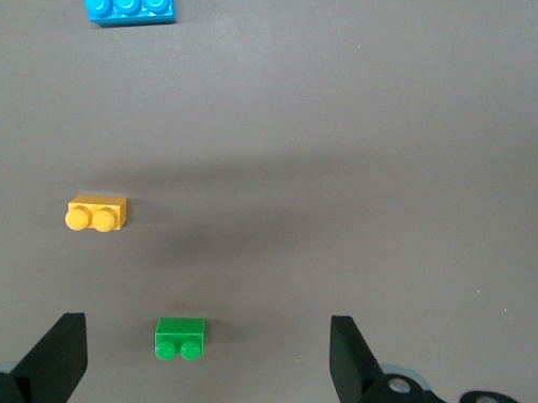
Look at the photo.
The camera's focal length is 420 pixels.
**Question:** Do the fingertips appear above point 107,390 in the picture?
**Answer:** Yes.

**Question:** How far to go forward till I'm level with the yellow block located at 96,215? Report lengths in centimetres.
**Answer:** 32 cm.

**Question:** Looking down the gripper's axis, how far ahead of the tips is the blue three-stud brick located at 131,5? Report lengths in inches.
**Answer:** 12 in.

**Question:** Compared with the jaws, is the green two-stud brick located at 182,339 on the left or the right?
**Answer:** Left.

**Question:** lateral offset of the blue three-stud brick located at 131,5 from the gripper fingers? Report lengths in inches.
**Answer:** 4 in left.

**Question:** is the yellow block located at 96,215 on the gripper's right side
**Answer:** No.

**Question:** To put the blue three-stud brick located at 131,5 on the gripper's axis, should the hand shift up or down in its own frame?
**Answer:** Up.

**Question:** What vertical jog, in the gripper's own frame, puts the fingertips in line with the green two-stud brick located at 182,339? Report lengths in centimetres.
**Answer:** 19 cm down.

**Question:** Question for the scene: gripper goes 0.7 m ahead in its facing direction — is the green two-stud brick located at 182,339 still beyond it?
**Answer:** No.

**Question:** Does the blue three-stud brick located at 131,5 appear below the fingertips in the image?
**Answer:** No.

